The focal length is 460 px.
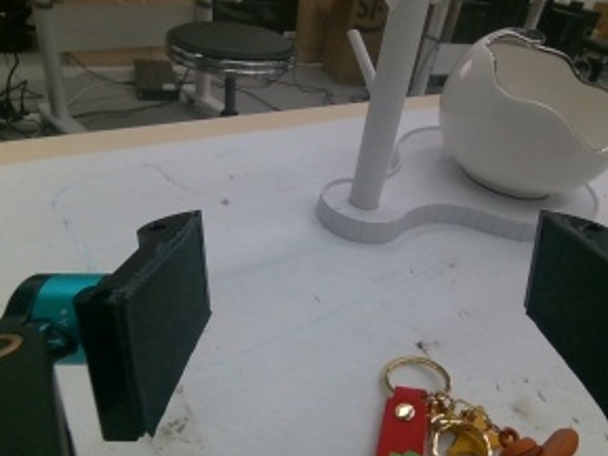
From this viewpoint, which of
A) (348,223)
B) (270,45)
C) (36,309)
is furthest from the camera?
(270,45)

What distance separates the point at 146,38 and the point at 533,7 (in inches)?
77.92

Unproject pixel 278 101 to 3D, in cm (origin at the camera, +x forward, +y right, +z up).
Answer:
(220.3, -11.8, 60.2)

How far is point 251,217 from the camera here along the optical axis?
29.0 cm

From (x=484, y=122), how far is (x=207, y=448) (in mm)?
256

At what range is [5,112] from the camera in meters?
1.637

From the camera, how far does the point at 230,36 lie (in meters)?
1.114

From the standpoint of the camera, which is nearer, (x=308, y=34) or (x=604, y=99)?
(x=604, y=99)

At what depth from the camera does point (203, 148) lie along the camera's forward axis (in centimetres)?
35.8

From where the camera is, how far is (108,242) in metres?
0.251

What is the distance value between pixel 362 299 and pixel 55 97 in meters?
1.647

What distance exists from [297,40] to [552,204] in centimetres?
265.2

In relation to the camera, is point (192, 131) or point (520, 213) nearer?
point (520, 213)

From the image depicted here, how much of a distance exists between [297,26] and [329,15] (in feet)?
0.664

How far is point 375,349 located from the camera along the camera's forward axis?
0.214 m

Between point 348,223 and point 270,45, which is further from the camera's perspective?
point 270,45

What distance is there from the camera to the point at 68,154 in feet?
1.067

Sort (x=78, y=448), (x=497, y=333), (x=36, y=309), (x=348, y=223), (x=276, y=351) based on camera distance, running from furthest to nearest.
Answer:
(x=348, y=223)
(x=497, y=333)
(x=276, y=351)
(x=78, y=448)
(x=36, y=309)

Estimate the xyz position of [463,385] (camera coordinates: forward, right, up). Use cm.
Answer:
(20.3, 7.3, -7.2)

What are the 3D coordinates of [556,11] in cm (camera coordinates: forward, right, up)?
(320.5, 182.4, 156.6)

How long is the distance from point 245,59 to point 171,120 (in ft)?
3.048

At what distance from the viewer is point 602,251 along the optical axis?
3.12 inches

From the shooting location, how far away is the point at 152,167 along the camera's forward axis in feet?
1.062
